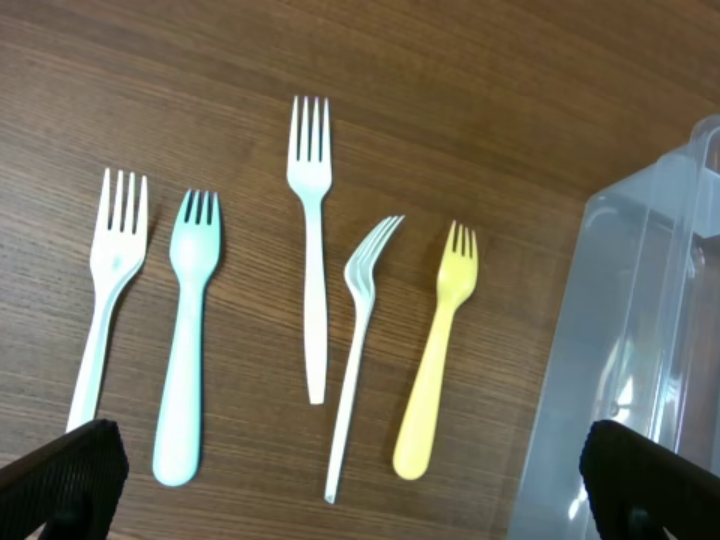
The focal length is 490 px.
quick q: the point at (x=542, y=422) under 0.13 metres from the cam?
no
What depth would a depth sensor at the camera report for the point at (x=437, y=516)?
0.284 metres
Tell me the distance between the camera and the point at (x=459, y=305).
0.308 metres
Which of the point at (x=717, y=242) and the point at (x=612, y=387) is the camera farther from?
the point at (x=717, y=242)
